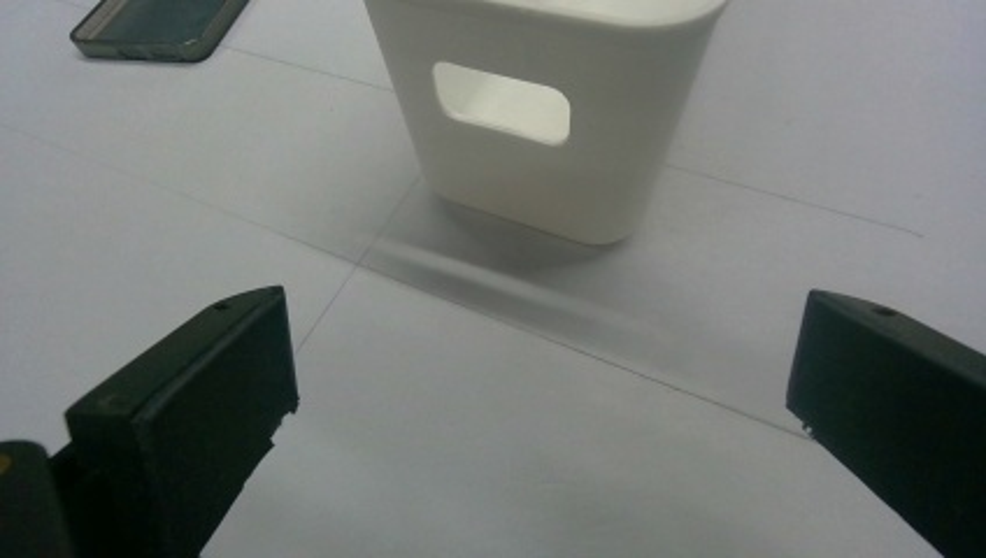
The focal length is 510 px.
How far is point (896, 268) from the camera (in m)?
0.18
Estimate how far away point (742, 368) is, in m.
0.16
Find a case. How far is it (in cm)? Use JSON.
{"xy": [156, 24], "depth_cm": 27.6}
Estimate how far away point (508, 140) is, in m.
0.15
